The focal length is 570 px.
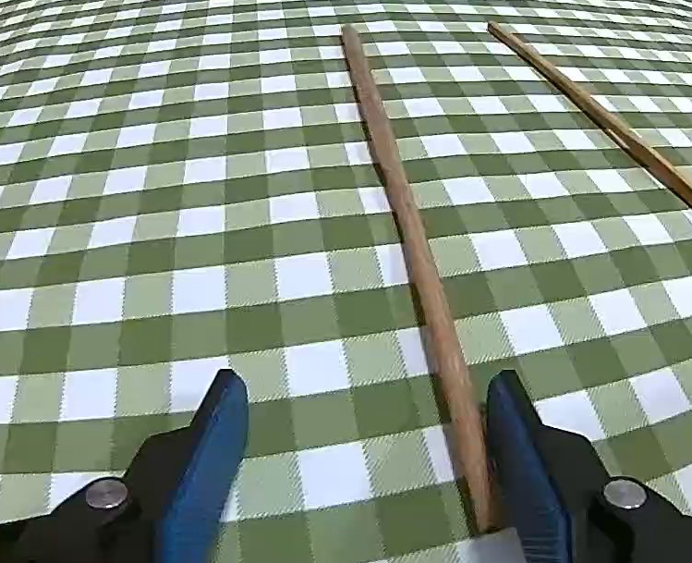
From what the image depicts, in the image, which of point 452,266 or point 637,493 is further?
point 452,266

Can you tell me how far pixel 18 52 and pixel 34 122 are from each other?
0.095 meters

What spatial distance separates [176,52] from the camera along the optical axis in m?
0.257

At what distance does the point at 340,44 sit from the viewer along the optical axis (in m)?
0.264

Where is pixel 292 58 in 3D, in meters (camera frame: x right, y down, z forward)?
(-0.026, -0.104, 0.252)

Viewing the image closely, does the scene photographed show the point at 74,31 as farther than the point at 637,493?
Yes

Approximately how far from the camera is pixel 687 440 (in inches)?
4.81

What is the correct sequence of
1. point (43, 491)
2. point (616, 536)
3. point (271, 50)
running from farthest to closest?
point (271, 50), point (43, 491), point (616, 536)

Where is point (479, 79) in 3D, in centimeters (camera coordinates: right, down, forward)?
(6.1, -9.2, 24.4)

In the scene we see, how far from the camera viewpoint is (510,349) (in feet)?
0.467

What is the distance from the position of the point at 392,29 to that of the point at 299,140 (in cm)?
11.9

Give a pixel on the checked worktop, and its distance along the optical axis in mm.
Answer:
(17, 218), 172 mm

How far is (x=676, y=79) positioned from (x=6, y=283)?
1.077 ft

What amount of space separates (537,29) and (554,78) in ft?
0.236

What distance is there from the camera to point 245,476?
0.119 meters

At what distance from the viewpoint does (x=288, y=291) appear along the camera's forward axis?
15.4 centimetres

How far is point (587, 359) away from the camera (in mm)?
140

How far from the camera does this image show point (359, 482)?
0.389 feet
